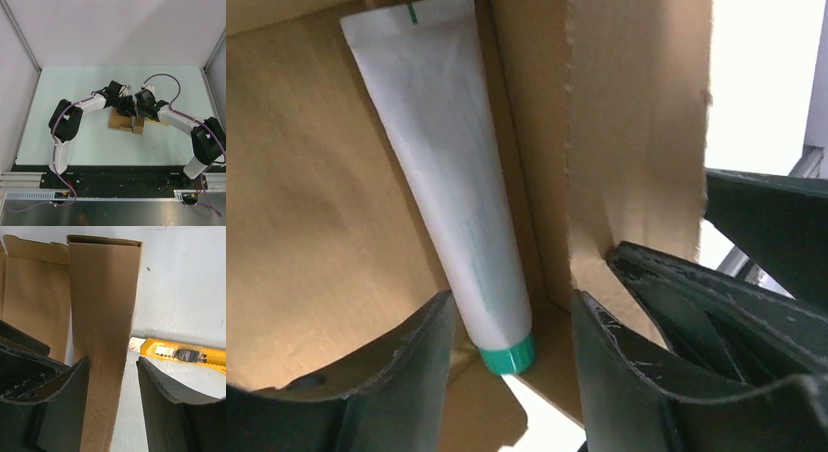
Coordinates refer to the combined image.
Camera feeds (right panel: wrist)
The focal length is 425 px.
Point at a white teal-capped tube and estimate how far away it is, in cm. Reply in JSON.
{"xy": [452, 172], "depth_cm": 16.2}
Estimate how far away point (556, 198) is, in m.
0.193
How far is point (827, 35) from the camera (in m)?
0.482
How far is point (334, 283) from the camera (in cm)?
15.8
